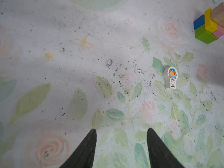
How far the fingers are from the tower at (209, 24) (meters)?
0.357 m
